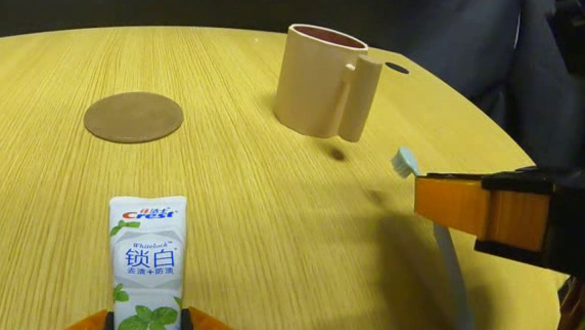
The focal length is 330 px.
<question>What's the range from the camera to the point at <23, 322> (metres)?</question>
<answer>Depth: 0.093 m.</answer>
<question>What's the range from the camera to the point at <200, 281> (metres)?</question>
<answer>Depth: 0.149 m.</answer>
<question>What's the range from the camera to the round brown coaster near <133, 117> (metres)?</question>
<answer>Depth: 0.239 m.</answer>
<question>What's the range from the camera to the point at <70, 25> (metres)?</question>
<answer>Depth: 0.397 m.</answer>
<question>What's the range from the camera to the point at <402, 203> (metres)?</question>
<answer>Depth: 0.251 m.</answer>
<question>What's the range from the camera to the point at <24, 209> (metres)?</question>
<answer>Depth: 0.139 m.</answer>
